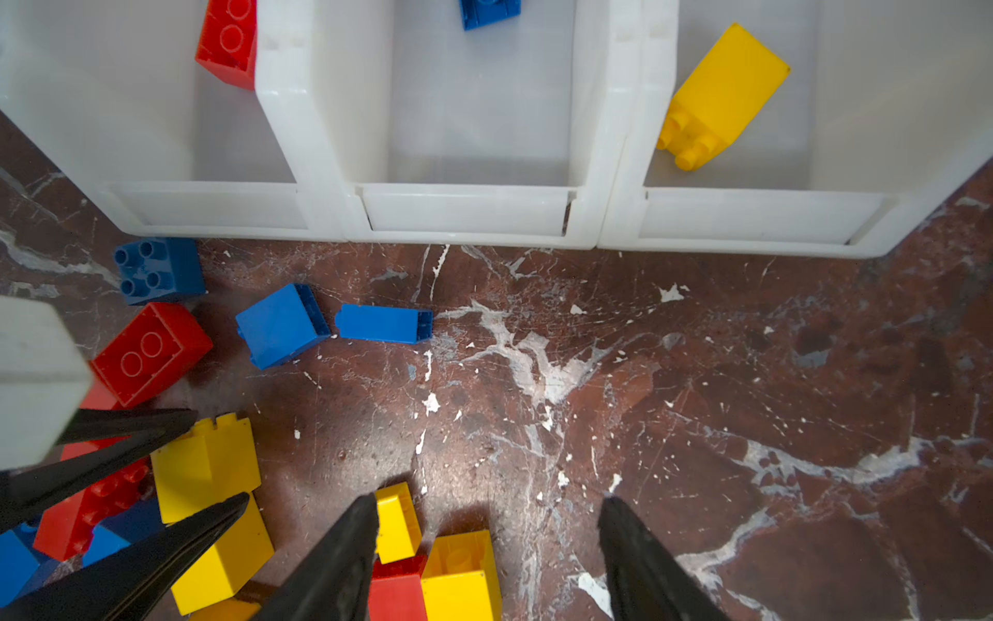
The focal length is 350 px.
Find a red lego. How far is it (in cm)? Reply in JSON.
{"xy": [163, 341], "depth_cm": 19.3}
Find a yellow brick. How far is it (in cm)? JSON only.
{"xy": [205, 467], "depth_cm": 18.0}
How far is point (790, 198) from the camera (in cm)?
14.0
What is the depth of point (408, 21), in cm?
19.5
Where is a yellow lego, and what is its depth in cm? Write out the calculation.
Pixel: (739, 74)
Edges: (687, 78), (746, 126)
Apparent span = √((746 − 687)² + (126 − 78)²) = 76 px
True span ≈ 3.1 cm
Depth = focal length × true span ÷ apparent span = 350 × 3.1 ÷ 76 = 14.3 cm
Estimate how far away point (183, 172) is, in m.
0.205
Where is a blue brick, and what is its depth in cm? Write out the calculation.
Pixel: (281, 326)
Edges: (265, 298), (297, 355)
Apparent span = √((297 − 265)² + (355 − 298)²) = 65 px
True span ≈ 3.4 cm
Depth = focal length × true span ÷ apparent span = 350 × 3.4 ÷ 65 = 18.3 cm
